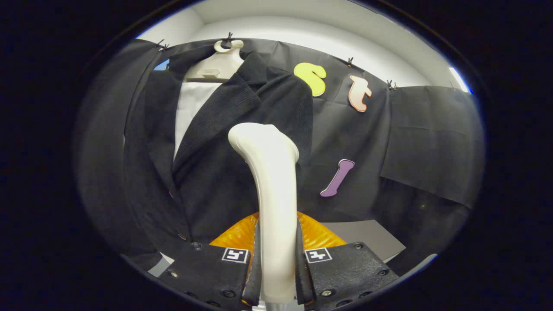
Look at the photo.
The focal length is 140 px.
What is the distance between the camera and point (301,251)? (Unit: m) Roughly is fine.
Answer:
0.07
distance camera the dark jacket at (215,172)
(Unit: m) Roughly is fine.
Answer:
0.20
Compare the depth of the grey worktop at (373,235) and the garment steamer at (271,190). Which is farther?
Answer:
grey worktop
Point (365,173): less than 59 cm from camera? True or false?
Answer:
False
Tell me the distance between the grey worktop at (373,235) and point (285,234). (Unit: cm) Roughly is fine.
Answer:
59
